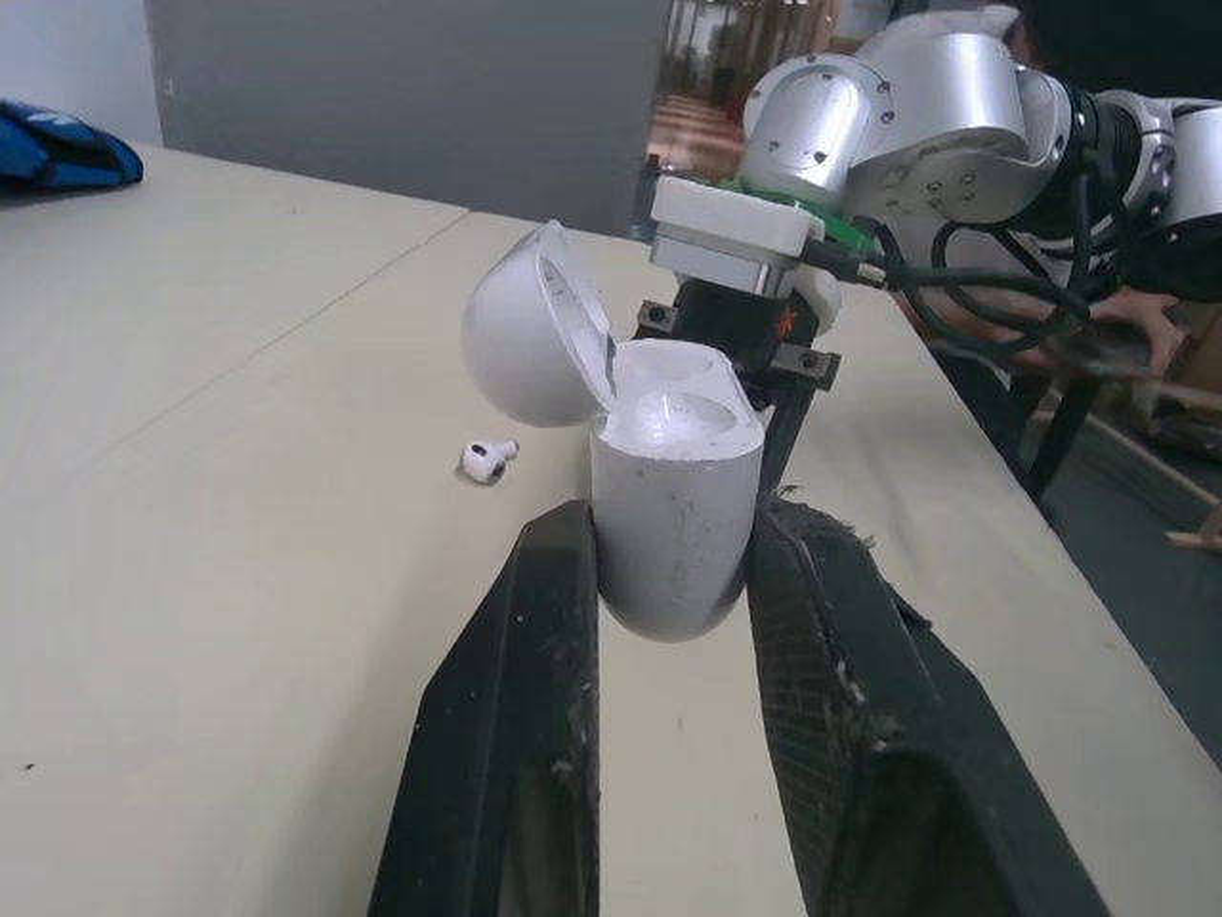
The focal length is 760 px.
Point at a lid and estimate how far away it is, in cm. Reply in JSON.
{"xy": [537, 329], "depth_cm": 9.3}
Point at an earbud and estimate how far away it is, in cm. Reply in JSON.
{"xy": [482, 463], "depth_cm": 28.6}
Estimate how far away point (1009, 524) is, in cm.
33.7
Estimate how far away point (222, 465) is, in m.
0.287
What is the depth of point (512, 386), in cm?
9.6
